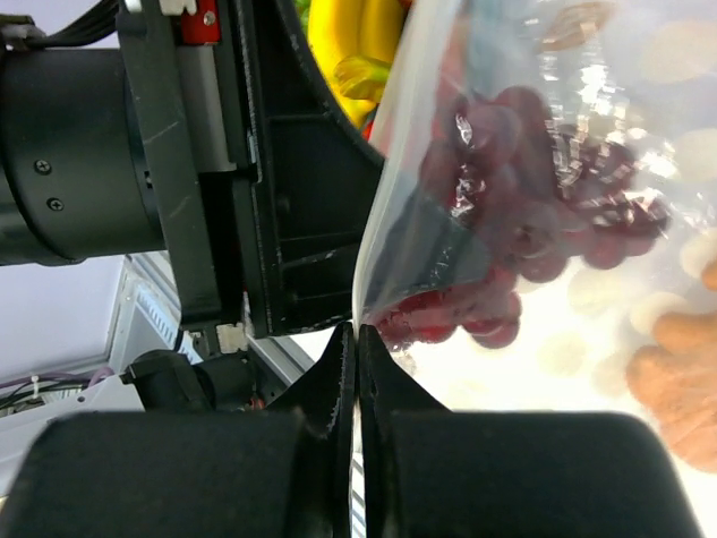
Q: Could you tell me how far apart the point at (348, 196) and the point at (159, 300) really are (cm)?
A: The distance is about 58.1 centimetres.
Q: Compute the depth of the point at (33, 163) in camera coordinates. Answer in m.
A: Around 0.104 metres.
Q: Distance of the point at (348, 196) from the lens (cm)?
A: About 13.3 centimetres.
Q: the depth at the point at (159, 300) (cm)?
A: 63.6 centimetres from the camera.
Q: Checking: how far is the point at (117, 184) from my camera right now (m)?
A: Somewhere near 0.109 metres.
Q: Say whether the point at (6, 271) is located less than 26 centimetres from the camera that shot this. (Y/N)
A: N
